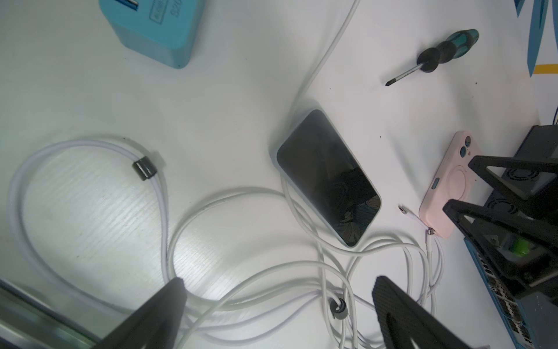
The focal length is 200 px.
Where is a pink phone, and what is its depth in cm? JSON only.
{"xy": [454, 179], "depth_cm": 29.1}
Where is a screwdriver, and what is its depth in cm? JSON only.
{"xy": [458, 44], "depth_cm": 24.4}
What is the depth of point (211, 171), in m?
0.169
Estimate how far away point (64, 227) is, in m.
0.137
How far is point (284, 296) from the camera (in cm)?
20.8
